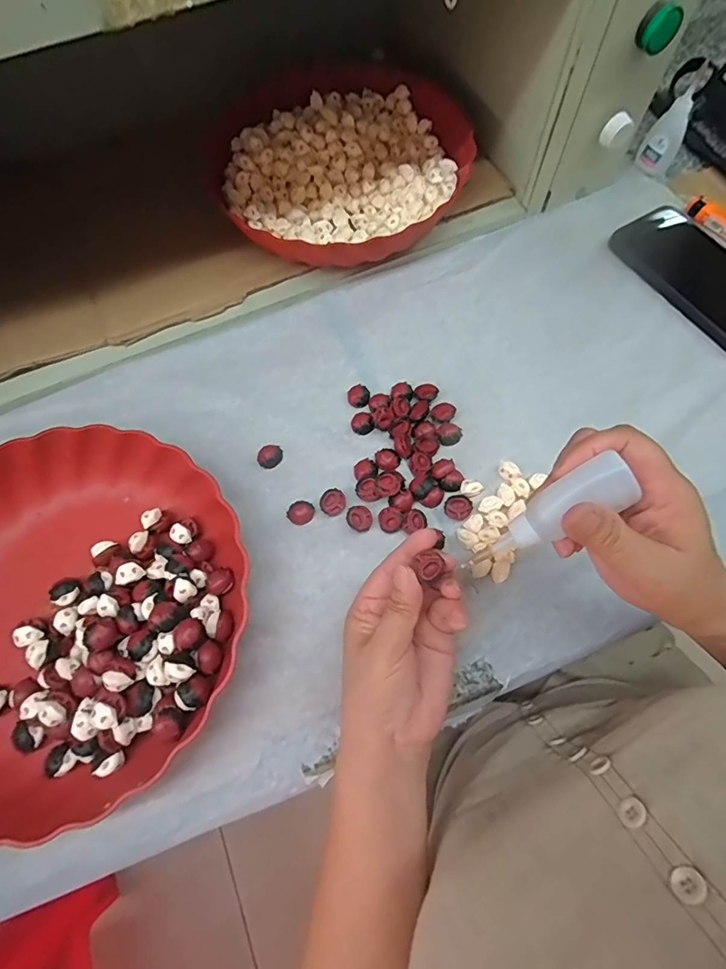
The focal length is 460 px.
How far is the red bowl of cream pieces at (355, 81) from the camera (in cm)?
45.6
